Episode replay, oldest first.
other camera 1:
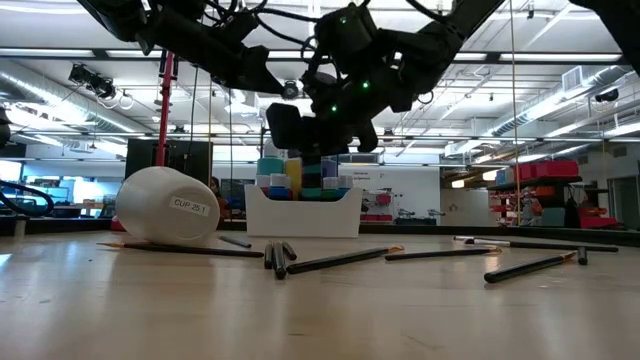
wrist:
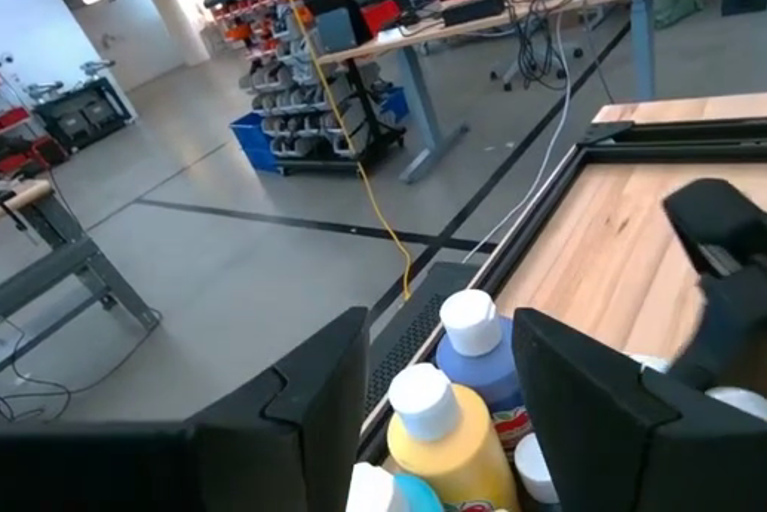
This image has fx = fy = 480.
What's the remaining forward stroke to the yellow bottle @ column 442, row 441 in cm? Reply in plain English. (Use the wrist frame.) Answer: Approximately 7.2 cm.
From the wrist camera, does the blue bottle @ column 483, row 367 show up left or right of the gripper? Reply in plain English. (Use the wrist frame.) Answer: From what I can see, right.
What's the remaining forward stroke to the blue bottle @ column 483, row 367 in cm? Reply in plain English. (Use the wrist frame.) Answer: Looks like 10.8 cm.
